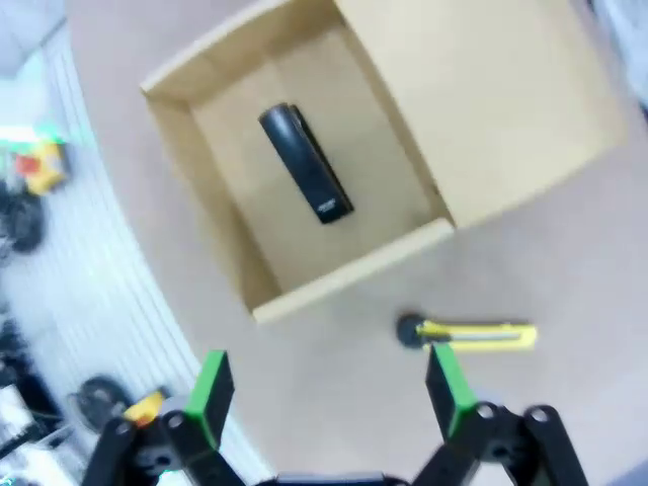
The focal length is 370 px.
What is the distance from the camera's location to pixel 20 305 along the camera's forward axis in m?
0.648

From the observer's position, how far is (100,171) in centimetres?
55.2

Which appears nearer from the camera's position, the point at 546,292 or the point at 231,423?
the point at 546,292

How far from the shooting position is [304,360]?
39.2cm

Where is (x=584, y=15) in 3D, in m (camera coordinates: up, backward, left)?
(0.263, -0.270, -0.290)

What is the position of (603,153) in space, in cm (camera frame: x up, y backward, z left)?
(10.4, -29.7, -29.5)

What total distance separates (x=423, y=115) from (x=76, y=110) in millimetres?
634

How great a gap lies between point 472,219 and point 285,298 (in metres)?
0.157

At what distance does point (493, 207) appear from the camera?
0.254 m

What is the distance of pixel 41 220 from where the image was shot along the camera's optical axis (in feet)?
1.945

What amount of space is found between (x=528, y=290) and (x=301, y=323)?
241mm

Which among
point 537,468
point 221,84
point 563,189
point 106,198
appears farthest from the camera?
point 106,198

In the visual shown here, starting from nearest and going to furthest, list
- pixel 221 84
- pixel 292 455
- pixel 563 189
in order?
pixel 563 189
pixel 221 84
pixel 292 455

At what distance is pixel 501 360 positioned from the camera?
1.155ft

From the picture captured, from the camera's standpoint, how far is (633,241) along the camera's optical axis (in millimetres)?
304

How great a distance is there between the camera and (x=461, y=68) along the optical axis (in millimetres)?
244

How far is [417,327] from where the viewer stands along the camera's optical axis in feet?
1.160

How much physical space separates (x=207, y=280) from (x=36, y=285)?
1.808 feet

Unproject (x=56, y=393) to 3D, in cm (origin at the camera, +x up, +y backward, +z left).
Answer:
(-34.1, -66.7, 64.6)

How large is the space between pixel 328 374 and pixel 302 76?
316 millimetres

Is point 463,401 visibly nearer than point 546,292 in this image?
Yes

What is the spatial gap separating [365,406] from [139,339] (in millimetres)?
430

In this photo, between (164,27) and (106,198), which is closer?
(164,27)
